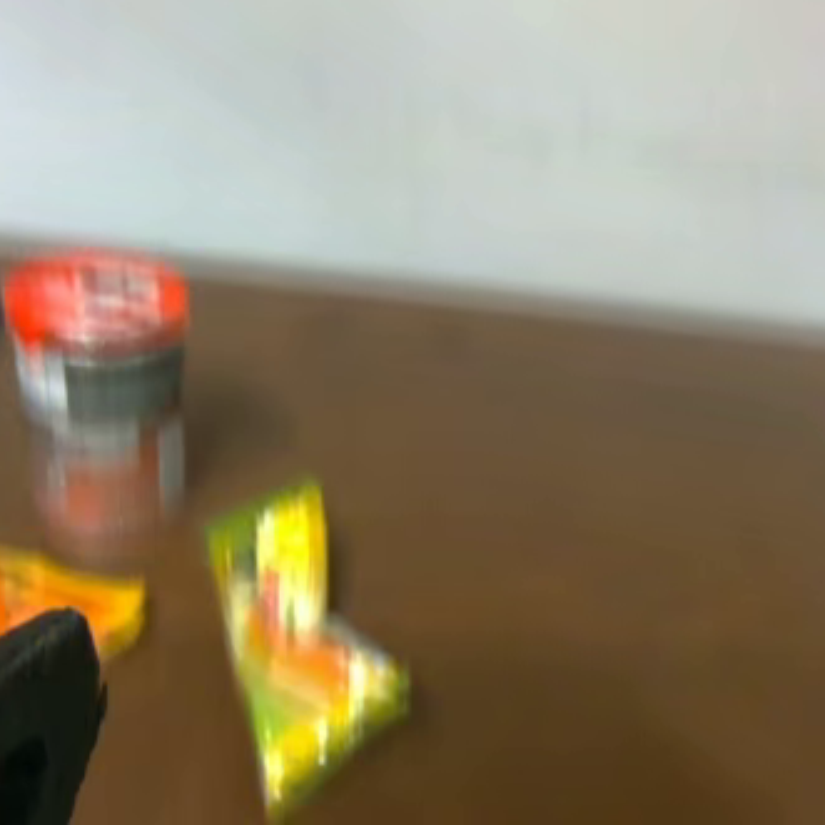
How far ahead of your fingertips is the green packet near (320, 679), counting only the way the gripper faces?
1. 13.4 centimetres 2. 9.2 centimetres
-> 1. 13.4 centimetres
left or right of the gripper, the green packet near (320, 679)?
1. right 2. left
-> 2. left
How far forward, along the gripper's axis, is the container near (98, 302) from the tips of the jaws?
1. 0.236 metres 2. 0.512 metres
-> 1. 0.236 metres
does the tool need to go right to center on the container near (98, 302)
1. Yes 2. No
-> 2. No
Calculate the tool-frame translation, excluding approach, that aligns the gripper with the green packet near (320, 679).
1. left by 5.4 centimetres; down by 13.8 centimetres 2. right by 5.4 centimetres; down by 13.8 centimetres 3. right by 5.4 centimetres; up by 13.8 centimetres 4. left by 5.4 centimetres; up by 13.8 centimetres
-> 1. left by 5.4 centimetres; down by 13.8 centimetres
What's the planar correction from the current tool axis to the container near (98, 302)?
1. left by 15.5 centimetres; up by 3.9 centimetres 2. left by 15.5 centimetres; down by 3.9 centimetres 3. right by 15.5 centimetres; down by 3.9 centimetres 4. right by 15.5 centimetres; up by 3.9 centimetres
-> 2. left by 15.5 centimetres; down by 3.9 centimetres
